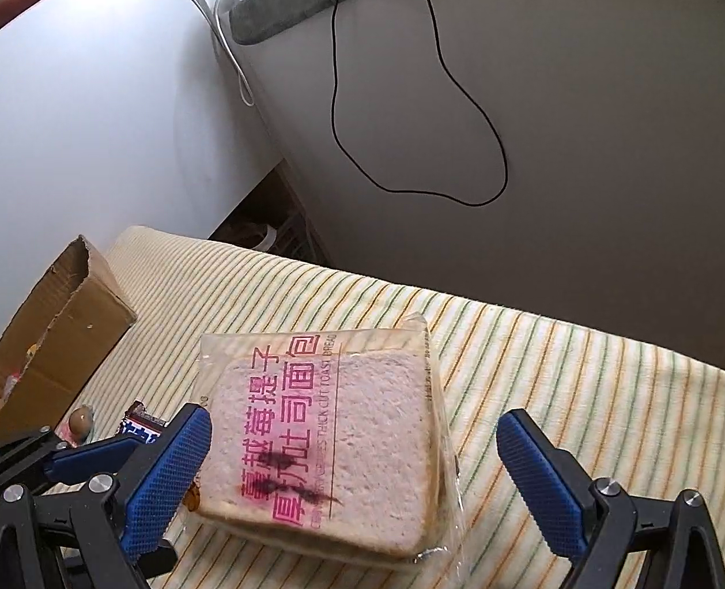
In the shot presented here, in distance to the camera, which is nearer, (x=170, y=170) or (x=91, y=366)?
(x=91, y=366)

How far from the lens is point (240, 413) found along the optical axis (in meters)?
0.13

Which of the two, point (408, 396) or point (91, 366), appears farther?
point (91, 366)

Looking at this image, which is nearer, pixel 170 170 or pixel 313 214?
pixel 170 170

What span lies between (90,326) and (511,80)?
483 millimetres

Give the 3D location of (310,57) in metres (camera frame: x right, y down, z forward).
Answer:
(-0.068, -0.329, 0.409)

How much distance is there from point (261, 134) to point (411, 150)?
0.986 ft

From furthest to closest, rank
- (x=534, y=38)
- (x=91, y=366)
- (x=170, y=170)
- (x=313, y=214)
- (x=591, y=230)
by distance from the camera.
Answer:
(x=313, y=214) > (x=170, y=170) > (x=591, y=230) > (x=534, y=38) > (x=91, y=366)

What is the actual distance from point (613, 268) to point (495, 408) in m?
0.44

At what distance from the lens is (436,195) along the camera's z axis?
51.3 centimetres

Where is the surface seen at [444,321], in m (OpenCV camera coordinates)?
(0.041, 0.013, 0.173)

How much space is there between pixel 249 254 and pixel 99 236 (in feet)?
1.06

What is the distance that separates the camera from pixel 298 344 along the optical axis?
0.14m

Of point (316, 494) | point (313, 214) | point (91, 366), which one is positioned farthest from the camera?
point (313, 214)

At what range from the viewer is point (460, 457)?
12.9cm

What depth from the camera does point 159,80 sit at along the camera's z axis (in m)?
0.41

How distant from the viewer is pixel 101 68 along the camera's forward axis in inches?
12.62

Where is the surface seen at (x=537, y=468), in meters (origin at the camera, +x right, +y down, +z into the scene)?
(0.048, 0.046, 0.079)

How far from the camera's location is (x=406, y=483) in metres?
0.10

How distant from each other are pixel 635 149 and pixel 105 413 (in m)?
0.58

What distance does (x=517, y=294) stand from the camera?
58.8cm

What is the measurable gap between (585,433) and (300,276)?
184 mm

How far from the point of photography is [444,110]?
0.40 metres
